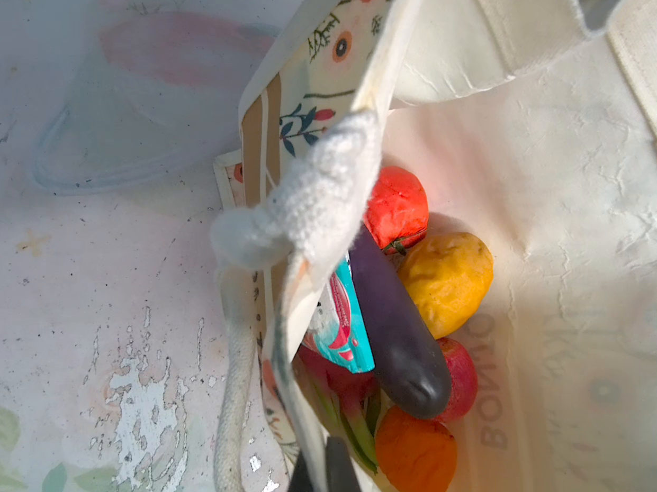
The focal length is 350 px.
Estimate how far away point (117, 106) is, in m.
0.328
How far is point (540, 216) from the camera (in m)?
0.250
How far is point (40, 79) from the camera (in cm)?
31.3
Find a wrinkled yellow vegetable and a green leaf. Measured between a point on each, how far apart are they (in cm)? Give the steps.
Wrinkled yellow vegetable: pixel (445, 273), depth ≈ 25.9 cm
Green leaf: pixel (53, 485), depth ≈ 28.0 cm
Gap across the image ≈ 33.9 cm
Depth gap = 28.0 − 25.9 = 2.1 cm
Total distance = √(gap across the image² + depth gap²) = √(33.9² + 2.1²) = 34.0 cm
